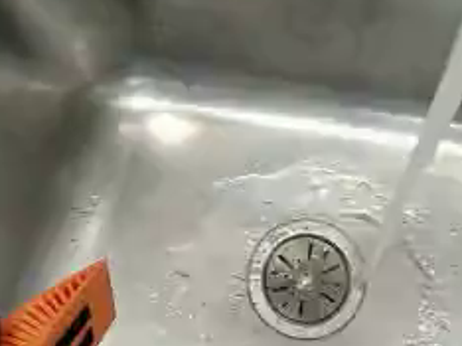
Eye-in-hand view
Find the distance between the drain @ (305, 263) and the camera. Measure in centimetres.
44.9 centimeters.
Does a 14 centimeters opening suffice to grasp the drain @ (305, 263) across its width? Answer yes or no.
Yes.
